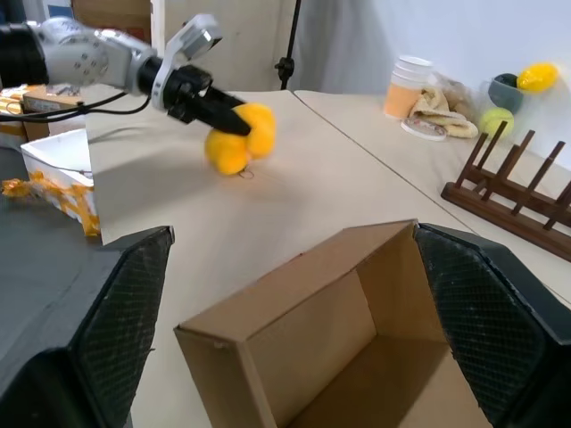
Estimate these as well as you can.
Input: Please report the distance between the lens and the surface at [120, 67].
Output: The camera is 39.0 cm from the surface at [120, 67].
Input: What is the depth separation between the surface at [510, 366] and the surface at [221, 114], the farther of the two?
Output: Depth difference is 33.9 cm.
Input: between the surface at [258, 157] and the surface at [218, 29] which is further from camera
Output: The farther one is the surface at [258, 157].
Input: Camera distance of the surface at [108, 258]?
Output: That's 7.4 cm.
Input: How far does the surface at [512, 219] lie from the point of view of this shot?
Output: Its depth is about 42.8 cm.
